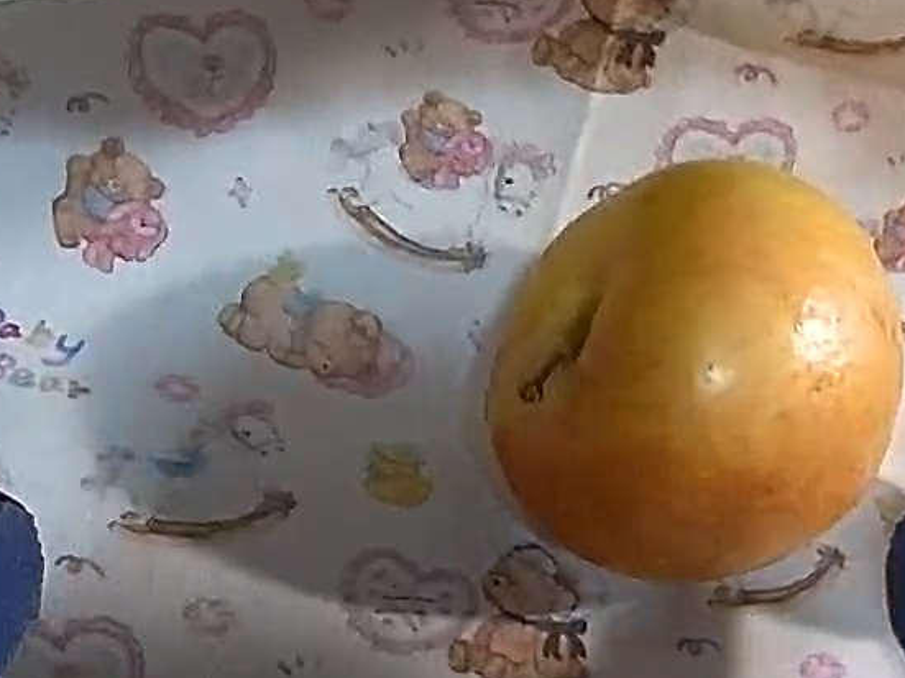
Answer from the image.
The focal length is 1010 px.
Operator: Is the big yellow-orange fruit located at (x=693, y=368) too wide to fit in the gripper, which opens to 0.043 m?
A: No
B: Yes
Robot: B: Yes
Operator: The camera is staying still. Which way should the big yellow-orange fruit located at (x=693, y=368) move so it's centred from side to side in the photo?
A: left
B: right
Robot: A: left
